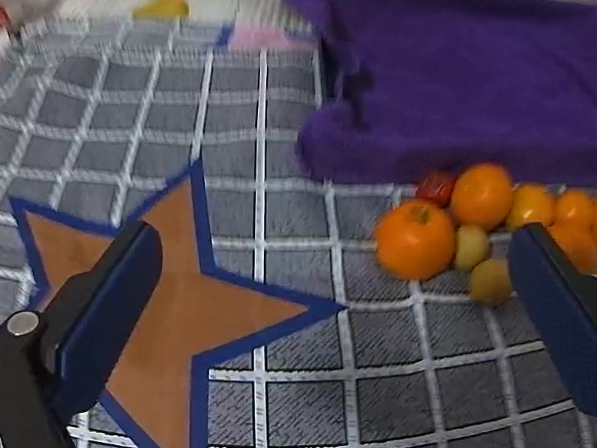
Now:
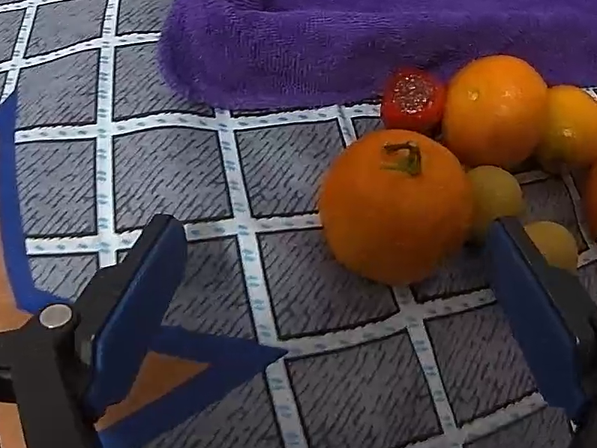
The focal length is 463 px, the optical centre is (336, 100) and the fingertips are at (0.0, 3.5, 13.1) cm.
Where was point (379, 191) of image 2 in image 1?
[406, 230]
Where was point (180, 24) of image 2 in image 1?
[308, 135]
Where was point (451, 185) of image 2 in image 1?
[444, 235]
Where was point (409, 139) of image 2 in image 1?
[426, 207]
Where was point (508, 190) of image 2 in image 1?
[478, 242]
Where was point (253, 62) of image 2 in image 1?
[349, 157]
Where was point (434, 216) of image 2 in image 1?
[432, 246]
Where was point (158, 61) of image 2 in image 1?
[293, 152]
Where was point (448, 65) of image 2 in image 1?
[459, 167]
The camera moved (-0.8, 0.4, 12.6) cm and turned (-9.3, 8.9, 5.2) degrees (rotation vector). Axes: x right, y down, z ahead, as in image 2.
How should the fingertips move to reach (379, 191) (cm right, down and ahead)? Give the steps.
Same point in image 1: (406, 230)
Lens distortion: too large to triangulate
Estimated depth ≈ 11.2 cm
Right of the camera = (x − centre x) × depth ÷ focal length = (379 − 336) × 11.2 ÷ 463 = 1.0 cm
Down from the camera = (y − centre y) × depth ÷ focal length = (191 − 100) × 11.2 ÷ 463 = 2.2 cm
From the fingertips = (right, down, depth) − fingertips = (1.0, 2.2, 11.2) − (0.0, 3.5, 13.1) = (1.0, -1.3, -1.9) cm
Would closing now pinch that exact spot? maybe
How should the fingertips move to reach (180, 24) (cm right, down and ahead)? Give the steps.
Same point in image 1: (308, 135)
Lens distortion: too large to triangulate
Estimated depth ≈ 13.9 cm
Right of the camera ≈ -4.9 cm
Down from the camera ≈ -2.4 cm
From the fingertips = (right, down, depth) − fingertips = (-4.9, -2.4, 13.9) − (0.0, 3.5, 13.1) = (-4.9, -5.9, 0.8) cm
Would closing now pinch that exact spot? no
